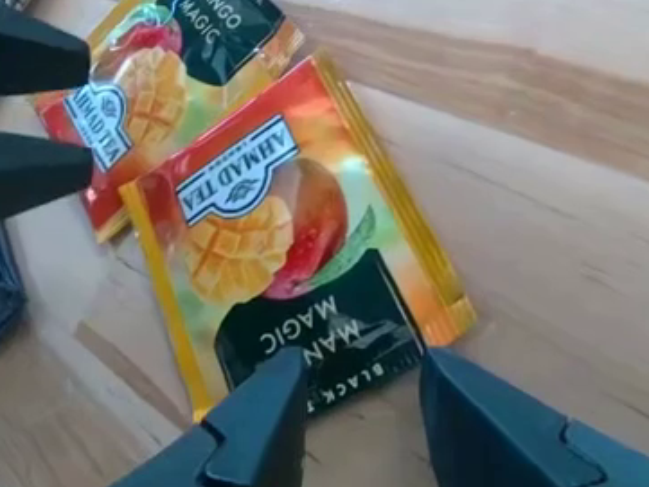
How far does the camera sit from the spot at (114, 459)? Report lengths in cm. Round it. 13 cm
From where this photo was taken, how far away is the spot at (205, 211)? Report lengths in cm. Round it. 14 cm
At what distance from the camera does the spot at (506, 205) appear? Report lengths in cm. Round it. 11 cm
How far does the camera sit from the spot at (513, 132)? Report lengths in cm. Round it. 11 cm
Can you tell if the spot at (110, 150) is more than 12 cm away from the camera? yes
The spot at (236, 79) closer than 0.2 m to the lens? yes
